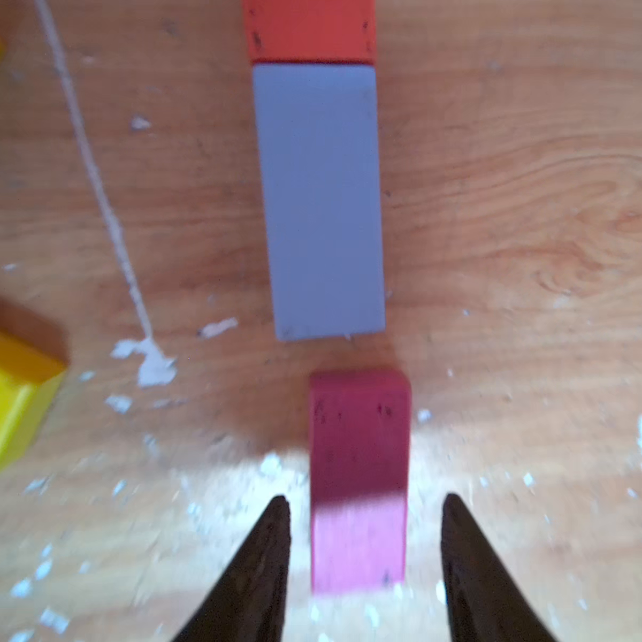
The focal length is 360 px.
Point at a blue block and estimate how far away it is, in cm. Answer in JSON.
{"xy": [320, 199], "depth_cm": 8.7}
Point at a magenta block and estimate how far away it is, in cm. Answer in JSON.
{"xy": [359, 444], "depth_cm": 9.7}
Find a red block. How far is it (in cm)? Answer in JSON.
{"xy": [309, 28], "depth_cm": 8.2}
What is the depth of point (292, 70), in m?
0.08
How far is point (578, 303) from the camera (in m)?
0.12
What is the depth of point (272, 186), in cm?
8.5
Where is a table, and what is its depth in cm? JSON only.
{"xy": [623, 277], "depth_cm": 11.8}
